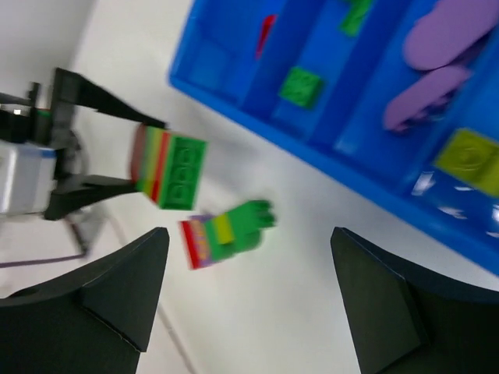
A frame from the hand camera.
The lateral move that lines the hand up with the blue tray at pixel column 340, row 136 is 84 mm right.
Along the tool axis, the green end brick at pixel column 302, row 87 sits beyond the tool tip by 188 mm.
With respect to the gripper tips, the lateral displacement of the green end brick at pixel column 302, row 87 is 50 mm right.
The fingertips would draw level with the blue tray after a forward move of 145 mm.
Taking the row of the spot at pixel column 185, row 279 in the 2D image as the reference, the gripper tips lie above it.
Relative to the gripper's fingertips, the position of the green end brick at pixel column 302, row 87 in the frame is higher.
